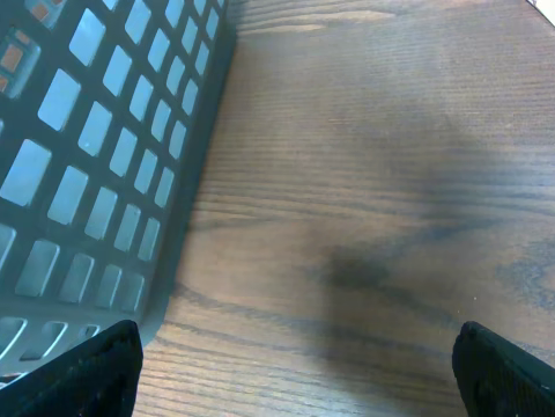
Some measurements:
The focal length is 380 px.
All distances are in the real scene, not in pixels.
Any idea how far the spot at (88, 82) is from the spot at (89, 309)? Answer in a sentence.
The distance of the spot at (88, 82) from the spot at (89, 309) is about 11.2 centimetres.
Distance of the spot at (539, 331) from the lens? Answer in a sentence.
From where the picture was taken, the spot at (539, 331) is about 19.2 centimetres away.
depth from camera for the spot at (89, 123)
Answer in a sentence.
The z-distance from the camera to the spot at (89, 123) is 18.5 centimetres.
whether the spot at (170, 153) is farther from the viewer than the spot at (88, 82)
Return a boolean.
True
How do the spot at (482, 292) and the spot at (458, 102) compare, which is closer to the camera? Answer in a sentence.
Between the spot at (482, 292) and the spot at (458, 102), the one closer to the camera is the spot at (482, 292).
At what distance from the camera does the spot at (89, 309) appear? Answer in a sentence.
The spot at (89, 309) has a depth from the camera of 19.5 centimetres.
